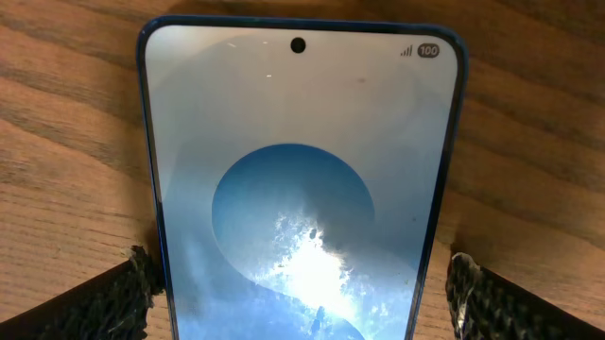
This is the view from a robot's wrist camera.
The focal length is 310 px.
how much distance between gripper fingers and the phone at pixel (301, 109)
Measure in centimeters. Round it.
Close to 5 centimeters.
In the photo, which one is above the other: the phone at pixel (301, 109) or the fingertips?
In the photo, the phone at pixel (301, 109) is above the fingertips.
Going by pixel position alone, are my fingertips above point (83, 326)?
Yes.
